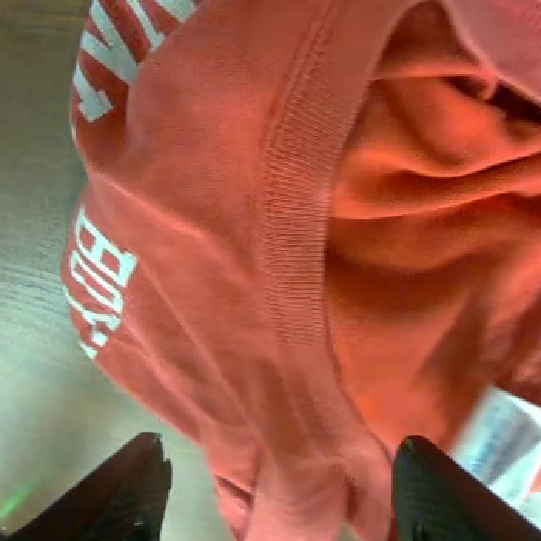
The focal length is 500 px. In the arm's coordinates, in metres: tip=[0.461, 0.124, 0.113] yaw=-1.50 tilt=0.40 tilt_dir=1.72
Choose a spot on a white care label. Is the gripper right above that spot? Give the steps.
White care label: at (510, 432)
Spot straight below the gripper: (375, 286)
Error right in the image ≈ 0.047 m
Error up in the image ≈ -0.038 m
Image right, in the arm's axes = (cos(yaw), sin(yaw)) = (cos(-1.50), sin(-1.50)) = (0.071, -0.997)
Image up, in the arm's axes = (-sin(yaw), cos(yaw)) = (0.997, 0.071)
Move = error right * image right + error up * image up = 0.047 * (0.071, -0.997) + (-0.038) * (0.997, 0.071) = (-0.035, -0.050) m
Target = tip + move = (0.461, 0.124) + (-0.035, -0.050) = (0.426, 0.074) m
Distance to move = sqrt((-0.035)^2 + (-0.050)^2) = 0.061 m
Lined up (within 0.02 m)? 0.061 >= 0.02, so no
